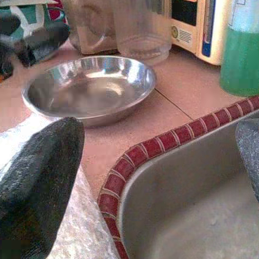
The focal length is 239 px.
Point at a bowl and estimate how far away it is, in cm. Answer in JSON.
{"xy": [90, 87], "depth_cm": 35.3}
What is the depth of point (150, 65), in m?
0.404
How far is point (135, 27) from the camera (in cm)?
39.0
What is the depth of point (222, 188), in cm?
35.1
